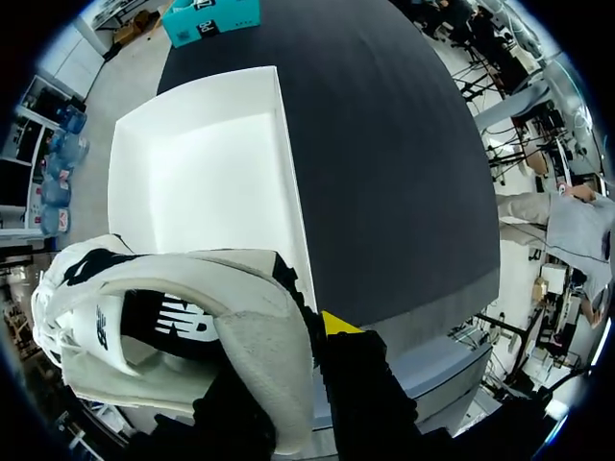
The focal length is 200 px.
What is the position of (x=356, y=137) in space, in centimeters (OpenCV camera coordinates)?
(10.7, -20.9, 39.1)

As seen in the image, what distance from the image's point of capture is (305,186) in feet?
1.247

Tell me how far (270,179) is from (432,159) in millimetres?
398

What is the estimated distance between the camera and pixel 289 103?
1.226 feet

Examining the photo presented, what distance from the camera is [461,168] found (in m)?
0.427

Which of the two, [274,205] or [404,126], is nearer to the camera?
[274,205]

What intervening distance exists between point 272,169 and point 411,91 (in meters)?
0.459

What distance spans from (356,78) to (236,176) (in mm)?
385

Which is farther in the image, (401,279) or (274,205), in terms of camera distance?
(401,279)

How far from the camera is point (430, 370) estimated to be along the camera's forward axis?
449 mm

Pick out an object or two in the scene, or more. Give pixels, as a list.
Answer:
- shoe (173, 307)

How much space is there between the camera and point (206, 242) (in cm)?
35.7

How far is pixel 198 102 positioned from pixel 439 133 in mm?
581

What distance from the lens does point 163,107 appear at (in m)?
0.239

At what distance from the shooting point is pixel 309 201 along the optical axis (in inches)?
15.01

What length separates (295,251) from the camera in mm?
376

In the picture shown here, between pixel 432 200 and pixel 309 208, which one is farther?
pixel 432 200

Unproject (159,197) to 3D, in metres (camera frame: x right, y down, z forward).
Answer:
(-0.310, -0.080, 0.342)
